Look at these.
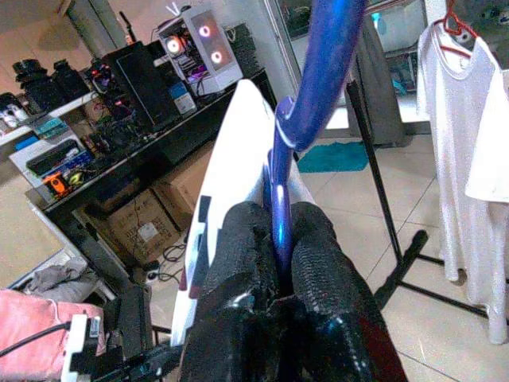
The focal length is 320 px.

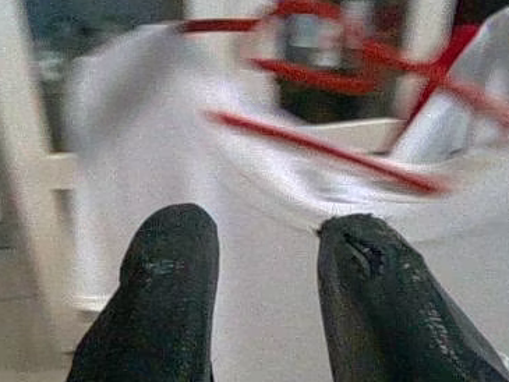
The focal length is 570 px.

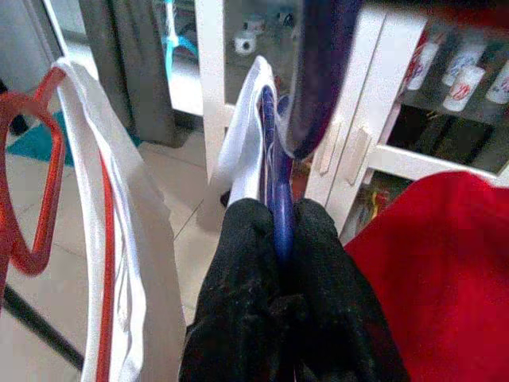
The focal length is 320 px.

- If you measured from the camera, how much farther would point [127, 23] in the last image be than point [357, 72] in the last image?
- Roughly 0.347 metres.
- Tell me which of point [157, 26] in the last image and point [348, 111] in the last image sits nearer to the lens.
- The nearer one is point [348, 111] in the last image.
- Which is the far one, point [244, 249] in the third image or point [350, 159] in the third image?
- I'd go with point [350, 159] in the third image.
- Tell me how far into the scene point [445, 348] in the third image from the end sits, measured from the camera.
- Depth: 0.876 metres.
